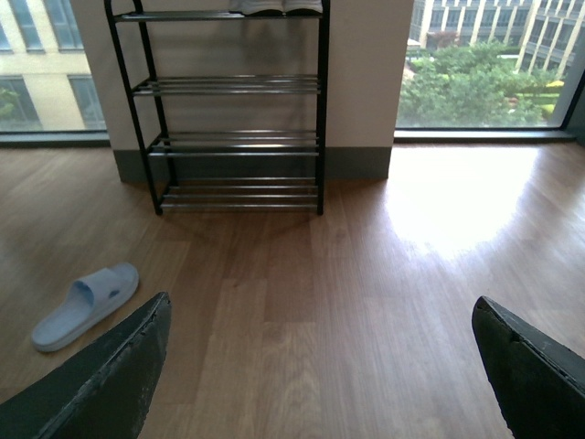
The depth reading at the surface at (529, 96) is 159cm.
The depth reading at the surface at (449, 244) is 95cm.
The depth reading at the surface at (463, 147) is 151cm.
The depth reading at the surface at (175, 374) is 65cm.
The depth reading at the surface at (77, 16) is 103cm.
